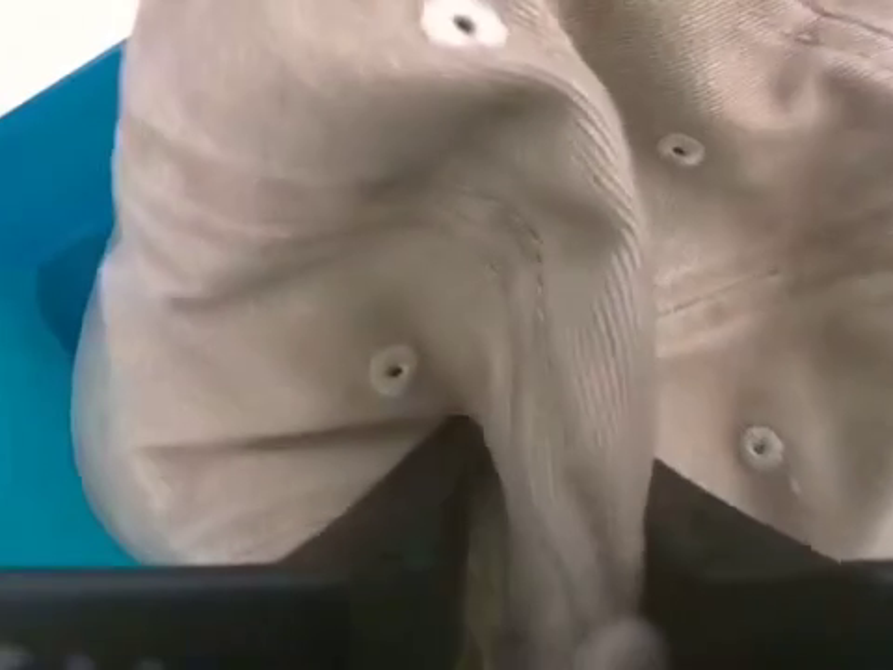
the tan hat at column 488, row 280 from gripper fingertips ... 3.5 centimeters
